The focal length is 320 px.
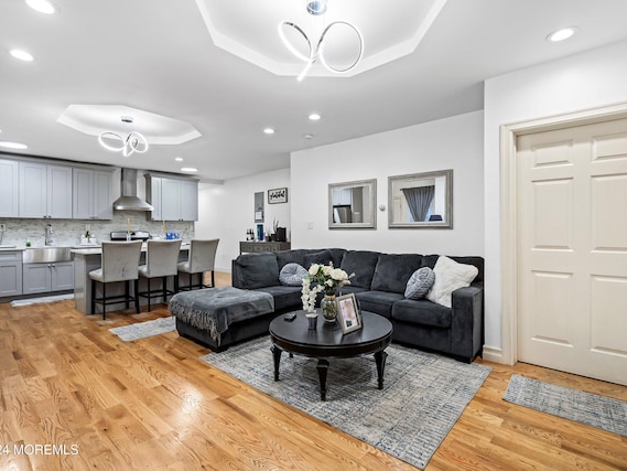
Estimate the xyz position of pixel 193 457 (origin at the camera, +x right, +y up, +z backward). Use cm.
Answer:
(-65, -120, -174)

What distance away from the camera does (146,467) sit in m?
1.67

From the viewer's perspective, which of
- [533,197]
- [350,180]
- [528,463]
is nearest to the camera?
[528,463]

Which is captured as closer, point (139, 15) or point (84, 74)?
point (139, 15)

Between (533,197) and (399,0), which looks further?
(533,197)

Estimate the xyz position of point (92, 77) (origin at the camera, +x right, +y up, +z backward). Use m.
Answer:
(-1.97, 1.40, -2.89)

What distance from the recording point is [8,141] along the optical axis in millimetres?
5004

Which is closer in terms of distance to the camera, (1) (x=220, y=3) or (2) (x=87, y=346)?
(1) (x=220, y=3)

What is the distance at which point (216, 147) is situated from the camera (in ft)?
17.5

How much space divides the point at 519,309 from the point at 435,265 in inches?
34.3

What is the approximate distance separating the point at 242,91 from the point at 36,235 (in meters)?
5.68

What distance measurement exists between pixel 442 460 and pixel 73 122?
17.8 feet

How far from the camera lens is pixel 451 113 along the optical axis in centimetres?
370

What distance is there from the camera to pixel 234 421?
205 centimetres

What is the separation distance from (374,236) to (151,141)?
3875mm

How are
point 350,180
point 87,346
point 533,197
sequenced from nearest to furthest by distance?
point 533,197, point 87,346, point 350,180

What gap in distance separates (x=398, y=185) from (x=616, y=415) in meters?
3.01

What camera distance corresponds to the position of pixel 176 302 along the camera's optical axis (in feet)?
11.4

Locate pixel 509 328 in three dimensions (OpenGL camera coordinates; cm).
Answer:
(175, -83, -280)

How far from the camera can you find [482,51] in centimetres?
244

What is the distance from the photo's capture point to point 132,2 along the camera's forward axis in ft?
6.43

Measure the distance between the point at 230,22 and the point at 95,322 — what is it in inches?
159

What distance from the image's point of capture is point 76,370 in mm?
2828
